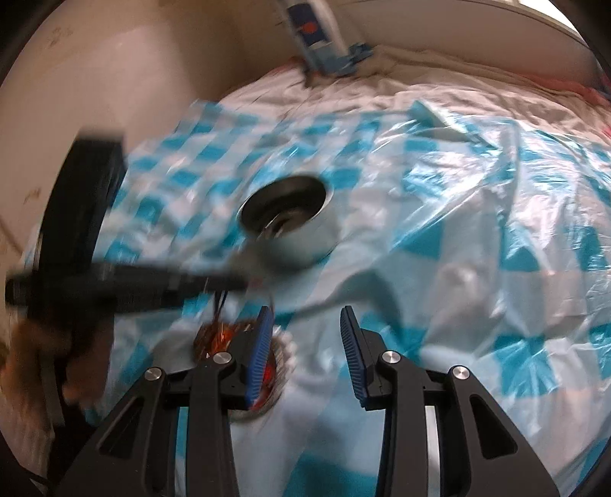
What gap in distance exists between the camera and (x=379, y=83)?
23.85 inches

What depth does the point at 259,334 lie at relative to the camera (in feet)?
0.311

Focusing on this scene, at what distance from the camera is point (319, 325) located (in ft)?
0.562

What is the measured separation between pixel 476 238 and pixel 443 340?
0.092 meters

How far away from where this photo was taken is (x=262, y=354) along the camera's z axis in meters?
0.089

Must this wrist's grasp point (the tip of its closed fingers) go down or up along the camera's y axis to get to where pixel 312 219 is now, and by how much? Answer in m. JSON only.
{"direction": "up", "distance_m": 0.067}

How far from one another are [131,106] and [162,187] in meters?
0.554

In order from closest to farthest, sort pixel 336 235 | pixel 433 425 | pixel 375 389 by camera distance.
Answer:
pixel 375 389 → pixel 433 425 → pixel 336 235

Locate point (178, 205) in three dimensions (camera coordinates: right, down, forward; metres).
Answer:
(-0.223, -0.089, 0.360)

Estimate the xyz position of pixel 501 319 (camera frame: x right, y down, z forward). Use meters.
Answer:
(0.140, 0.045, 0.120)

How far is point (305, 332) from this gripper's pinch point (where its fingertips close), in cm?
4.7

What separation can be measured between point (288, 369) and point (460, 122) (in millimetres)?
486

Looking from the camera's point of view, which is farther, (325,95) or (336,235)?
(325,95)

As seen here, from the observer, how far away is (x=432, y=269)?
16.6cm

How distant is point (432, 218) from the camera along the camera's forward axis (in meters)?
0.205

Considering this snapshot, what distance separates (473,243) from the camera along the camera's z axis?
15.8 cm

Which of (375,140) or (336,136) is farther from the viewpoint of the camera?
(336,136)

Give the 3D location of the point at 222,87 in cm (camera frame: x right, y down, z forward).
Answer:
(-39.4, -78.4, 83.1)

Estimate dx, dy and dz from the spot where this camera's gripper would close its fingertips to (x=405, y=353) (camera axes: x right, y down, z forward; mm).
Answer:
(66, 29, 11)

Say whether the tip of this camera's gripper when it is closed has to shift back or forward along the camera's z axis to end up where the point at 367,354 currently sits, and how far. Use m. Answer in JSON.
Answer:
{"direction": "back", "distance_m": 0.048}

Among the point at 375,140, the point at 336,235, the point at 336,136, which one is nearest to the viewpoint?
the point at 336,235

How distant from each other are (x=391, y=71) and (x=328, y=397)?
3.411 feet

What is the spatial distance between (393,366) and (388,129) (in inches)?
17.57

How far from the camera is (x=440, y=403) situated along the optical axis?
0.062 m

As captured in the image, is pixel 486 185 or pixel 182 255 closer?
pixel 486 185

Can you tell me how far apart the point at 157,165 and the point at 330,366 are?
1.605 feet

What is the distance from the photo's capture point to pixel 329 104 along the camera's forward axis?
55.0 centimetres
